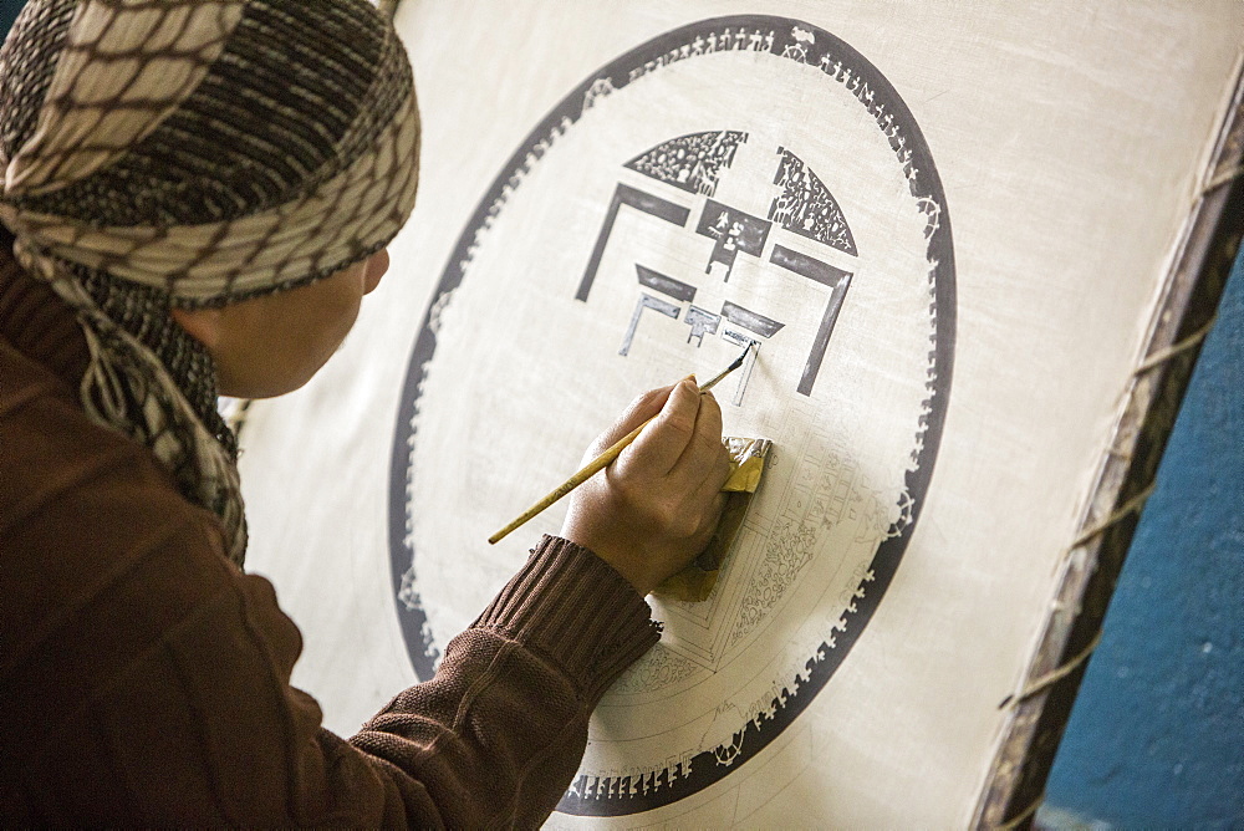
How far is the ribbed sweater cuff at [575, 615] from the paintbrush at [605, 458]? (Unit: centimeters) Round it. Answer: 9cm or so.
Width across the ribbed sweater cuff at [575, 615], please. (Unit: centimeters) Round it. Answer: 8cm wide.
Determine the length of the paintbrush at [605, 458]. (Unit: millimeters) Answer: around 187mm
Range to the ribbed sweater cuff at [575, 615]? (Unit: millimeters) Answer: I'd estimate 903mm.
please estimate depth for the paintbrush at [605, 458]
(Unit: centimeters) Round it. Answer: 90cm from the camera.
